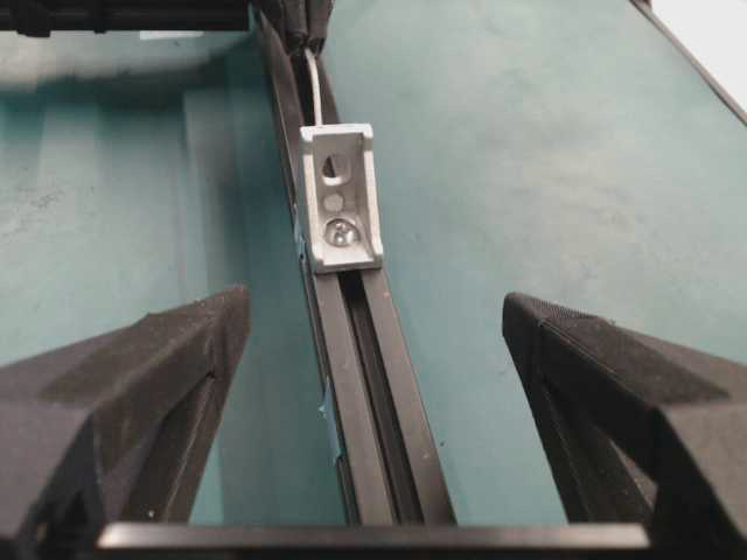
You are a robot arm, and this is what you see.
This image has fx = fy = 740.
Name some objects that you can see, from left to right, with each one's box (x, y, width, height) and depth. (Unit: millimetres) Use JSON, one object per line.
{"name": "black aluminum rail", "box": [260, 23, 195, 502], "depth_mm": 156}
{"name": "silver metal bracket", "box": [299, 124, 84, 149], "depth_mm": 203}

